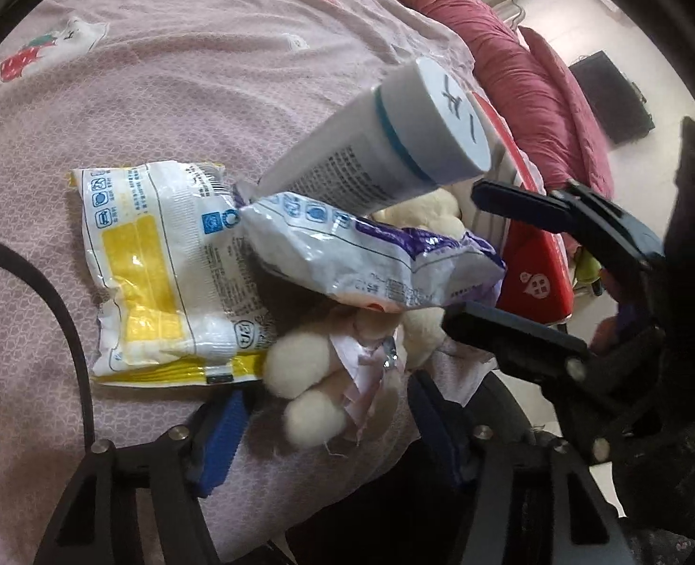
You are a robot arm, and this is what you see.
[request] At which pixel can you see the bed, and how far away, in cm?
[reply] (171, 83), 11.3 centimeters
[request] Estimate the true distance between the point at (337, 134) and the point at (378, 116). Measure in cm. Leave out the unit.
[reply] 2.0
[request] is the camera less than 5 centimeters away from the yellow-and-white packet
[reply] no
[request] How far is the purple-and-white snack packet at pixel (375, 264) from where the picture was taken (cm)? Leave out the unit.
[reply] 9.4
